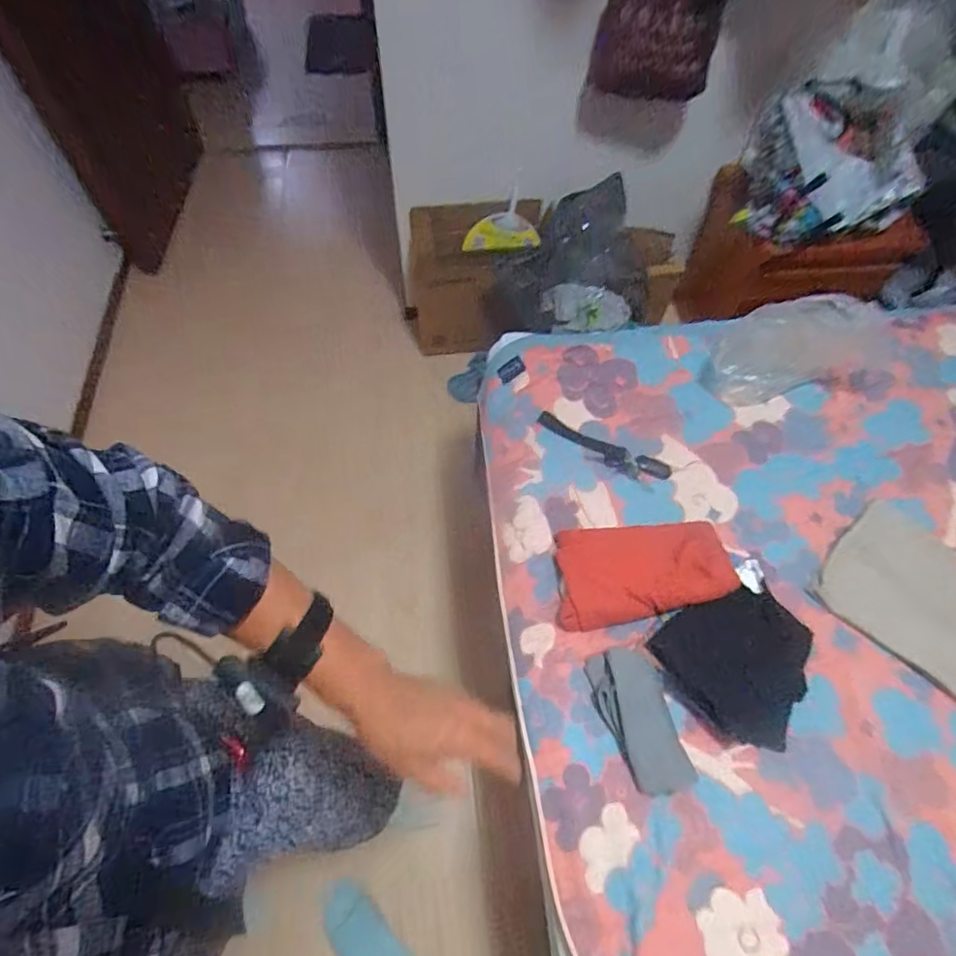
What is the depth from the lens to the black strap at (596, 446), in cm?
98.0
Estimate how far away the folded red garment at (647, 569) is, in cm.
84.7
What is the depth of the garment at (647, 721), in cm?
77.4
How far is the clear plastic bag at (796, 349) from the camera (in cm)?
106.8
